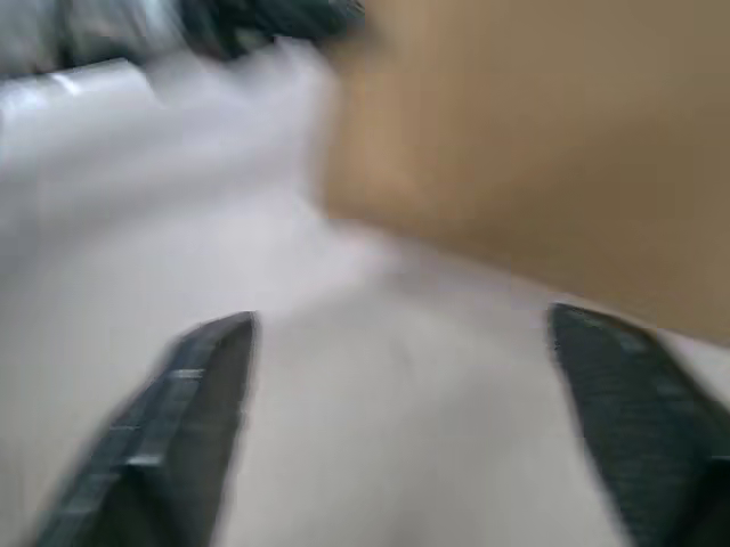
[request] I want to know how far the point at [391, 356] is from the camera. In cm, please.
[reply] 19.2 centimetres
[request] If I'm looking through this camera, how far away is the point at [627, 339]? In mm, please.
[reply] 76 millimetres
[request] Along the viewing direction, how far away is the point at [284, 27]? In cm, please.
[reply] 19.0 centimetres
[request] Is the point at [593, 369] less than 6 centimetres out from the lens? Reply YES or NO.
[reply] NO
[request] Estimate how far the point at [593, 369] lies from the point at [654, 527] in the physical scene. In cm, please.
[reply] 2.6 centimetres
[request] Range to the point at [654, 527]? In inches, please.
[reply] 2.6 inches
